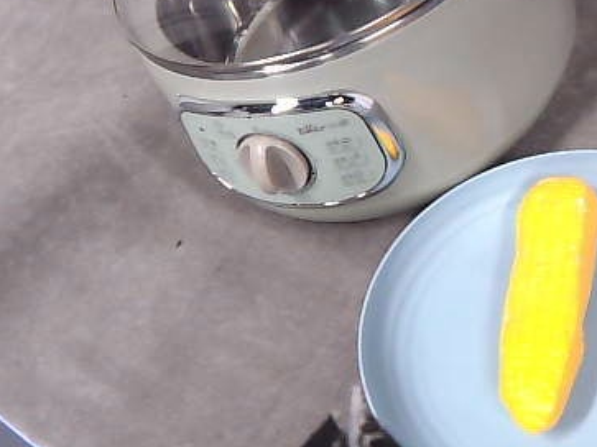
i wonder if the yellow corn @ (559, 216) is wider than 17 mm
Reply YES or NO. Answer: YES
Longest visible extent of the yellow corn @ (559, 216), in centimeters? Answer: My estimate is 12.7 cm.
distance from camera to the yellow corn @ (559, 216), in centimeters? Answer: I'd estimate 35.7 cm.
